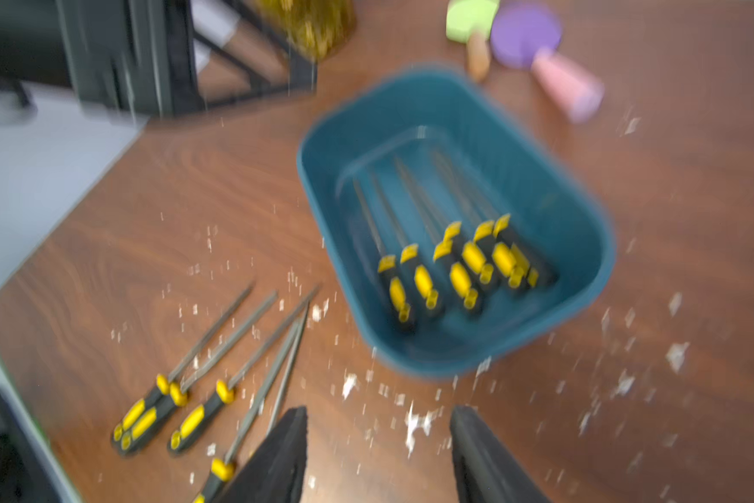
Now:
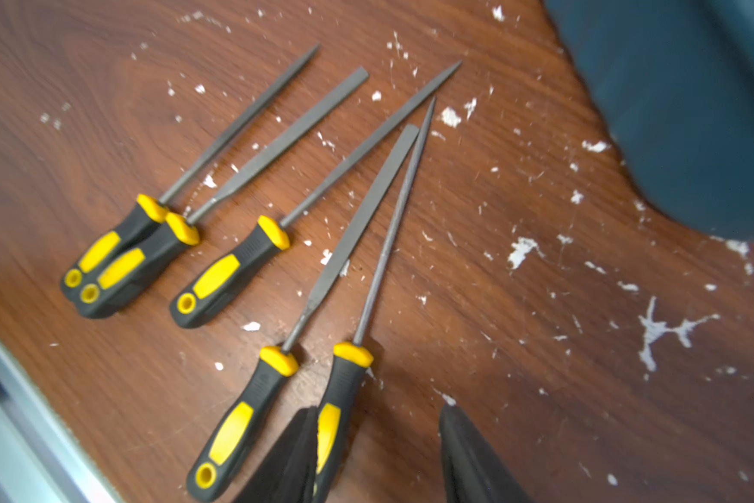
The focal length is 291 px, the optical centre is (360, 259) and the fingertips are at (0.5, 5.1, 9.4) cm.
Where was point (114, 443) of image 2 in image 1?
out of view
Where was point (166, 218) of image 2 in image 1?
[170, 389]
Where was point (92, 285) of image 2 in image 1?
[127, 437]
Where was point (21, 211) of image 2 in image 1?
[93, 393]
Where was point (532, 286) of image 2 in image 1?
[353, 406]
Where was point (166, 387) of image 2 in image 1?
[161, 497]
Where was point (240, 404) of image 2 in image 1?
[198, 499]
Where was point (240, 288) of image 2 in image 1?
[206, 428]
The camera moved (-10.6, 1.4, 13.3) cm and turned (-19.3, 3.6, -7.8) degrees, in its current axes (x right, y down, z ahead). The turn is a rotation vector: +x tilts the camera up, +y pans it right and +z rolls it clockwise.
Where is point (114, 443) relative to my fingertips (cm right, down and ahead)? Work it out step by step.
Match in image 1: out of view, so can't triangulate
Estimated depth: about 14.2 cm
Right of the camera: about -12.1 cm
Down from the camera: about 8.4 cm
Offset = (right, down, depth) - fingertips = (-12.1, 8.4, 14.2) - (0.5, 5.1, 9.4) = (-12.6, 3.3, 4.8) cm
Between the fingers? no
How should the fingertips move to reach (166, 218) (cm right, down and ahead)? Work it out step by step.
Match in image 1: (170, 389)
Lens distortion: small, but non-square pixels can throw off triangulation
Estimated depth: about 14.8 cm
Right of the camera: about -9.9 cm
Down from the camera: about -1.9 cm
Offset = (right, down, depth) - fingertips = (-9.9, -1.9, 14.8) - (0.5, 5.1, 9.4) = (-10.4, -7.0, 5.4) cm
Between the fingers? no
